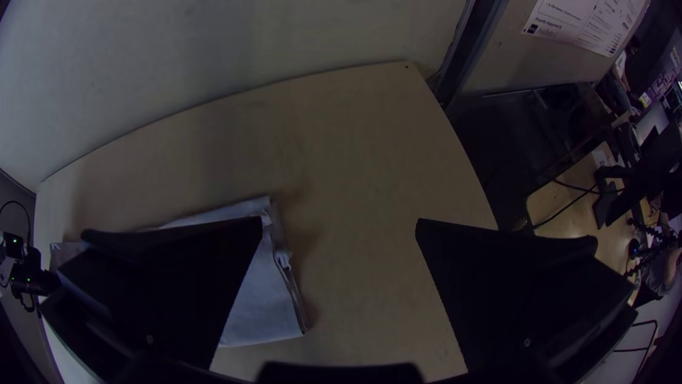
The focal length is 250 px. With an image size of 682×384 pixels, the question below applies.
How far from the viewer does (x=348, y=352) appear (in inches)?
9.65

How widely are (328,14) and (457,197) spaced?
0.35 meters

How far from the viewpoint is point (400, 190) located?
34.4 centimetres

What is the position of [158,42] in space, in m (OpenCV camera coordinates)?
(-0.288, -0.191, 0.274)

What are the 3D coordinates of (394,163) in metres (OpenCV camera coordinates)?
(0.082, 0.003, 0.362)

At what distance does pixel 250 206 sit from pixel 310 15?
0.31 m

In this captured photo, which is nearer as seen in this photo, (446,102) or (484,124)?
(446,102)

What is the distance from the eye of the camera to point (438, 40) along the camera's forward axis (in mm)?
446

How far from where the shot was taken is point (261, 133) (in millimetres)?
378

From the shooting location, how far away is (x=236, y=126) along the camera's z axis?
383 mm

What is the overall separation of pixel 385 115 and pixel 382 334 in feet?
1.10

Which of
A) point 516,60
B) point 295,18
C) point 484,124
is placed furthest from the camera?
point 484,124

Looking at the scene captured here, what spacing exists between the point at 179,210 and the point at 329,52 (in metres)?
0.37

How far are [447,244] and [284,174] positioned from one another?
0.968 feet

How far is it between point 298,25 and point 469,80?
485 mm

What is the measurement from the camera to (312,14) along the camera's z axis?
336mm

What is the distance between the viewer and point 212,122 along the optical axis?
38.6cm

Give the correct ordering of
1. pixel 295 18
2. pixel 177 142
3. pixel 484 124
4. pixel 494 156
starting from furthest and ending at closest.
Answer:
pixel 484 124
pixel 494 156
pixel 177 142
pixel 295 18

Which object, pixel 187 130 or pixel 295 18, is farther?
pixel 187 130

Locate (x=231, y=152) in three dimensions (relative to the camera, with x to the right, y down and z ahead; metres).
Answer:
(-0.171, -0.015, 0.362)

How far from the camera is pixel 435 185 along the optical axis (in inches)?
13.71

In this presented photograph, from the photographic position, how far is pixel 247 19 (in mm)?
309

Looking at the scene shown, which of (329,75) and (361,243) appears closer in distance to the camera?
(361,243)
